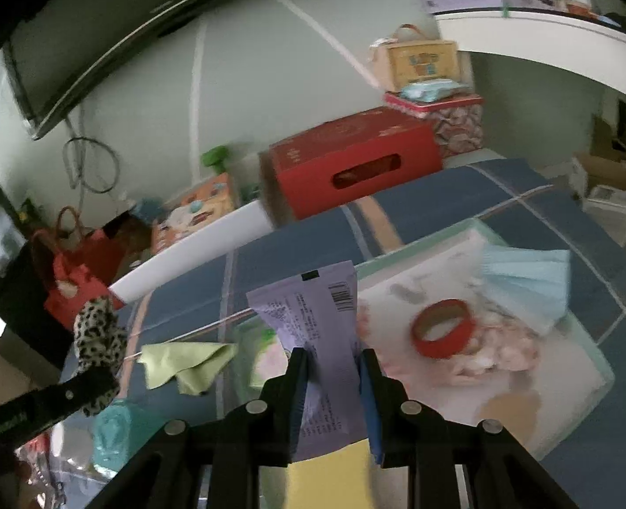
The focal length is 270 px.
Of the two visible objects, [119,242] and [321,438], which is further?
[119,242]

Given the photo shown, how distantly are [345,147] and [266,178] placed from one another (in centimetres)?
19.0

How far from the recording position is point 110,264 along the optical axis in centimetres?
52.5

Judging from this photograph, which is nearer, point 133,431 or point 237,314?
point 133,431

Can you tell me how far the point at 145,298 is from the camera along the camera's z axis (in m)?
0.455

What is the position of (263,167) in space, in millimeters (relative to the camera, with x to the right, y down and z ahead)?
(-120, -211, 626)

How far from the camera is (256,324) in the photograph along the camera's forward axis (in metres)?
0.275

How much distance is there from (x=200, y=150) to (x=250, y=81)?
22.8cm

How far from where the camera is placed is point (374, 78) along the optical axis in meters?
0.614

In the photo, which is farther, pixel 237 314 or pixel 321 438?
pixel 237 314

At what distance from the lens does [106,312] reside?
0.130 metres

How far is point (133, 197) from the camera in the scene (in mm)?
664

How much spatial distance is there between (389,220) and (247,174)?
0.484m

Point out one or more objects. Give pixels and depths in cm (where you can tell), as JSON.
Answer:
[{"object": "red tape ring", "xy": [444, 329]}, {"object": "clear tray", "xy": [590, 349]}, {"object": "blue face mask", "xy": [527, 276], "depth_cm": 17.5}, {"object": "scrunchie", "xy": [98, 331], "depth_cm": 12.0}, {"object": "purple packet", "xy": [320, 322], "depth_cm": 12.2}]

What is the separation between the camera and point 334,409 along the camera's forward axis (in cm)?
10.8

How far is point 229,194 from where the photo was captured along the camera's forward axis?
546 mm

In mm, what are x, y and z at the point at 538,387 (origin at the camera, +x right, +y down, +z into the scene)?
(185, 103, 144)

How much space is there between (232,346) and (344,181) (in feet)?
1.191
